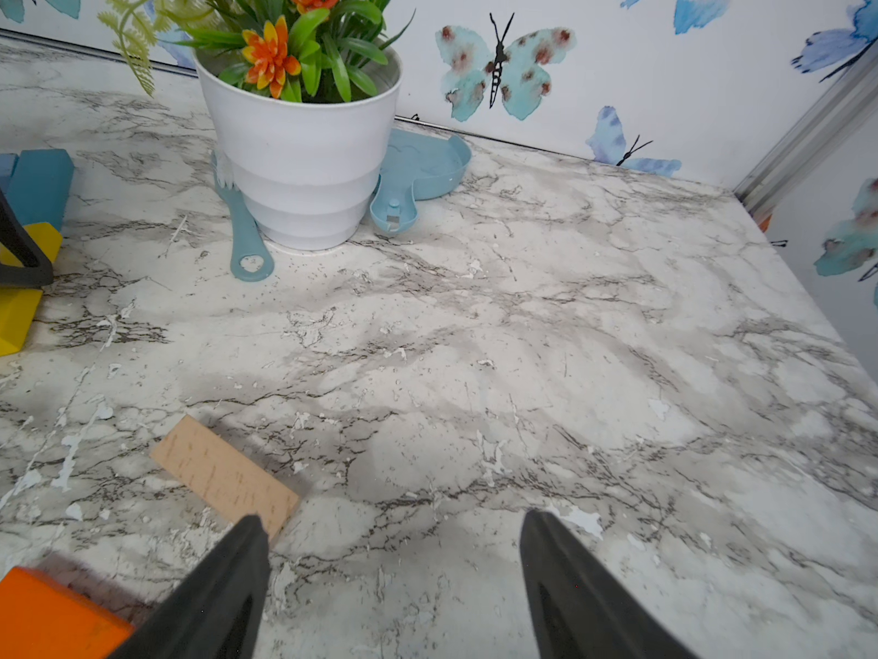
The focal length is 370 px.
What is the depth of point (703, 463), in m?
0.24
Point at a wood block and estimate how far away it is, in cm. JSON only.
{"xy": [199, 458], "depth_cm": 18.5}
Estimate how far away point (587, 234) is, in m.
0.37
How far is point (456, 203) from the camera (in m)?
0.36
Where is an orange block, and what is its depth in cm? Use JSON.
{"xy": [34, 619], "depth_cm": 14.4}
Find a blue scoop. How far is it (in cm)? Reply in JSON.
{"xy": [426, 163], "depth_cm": 39.3}
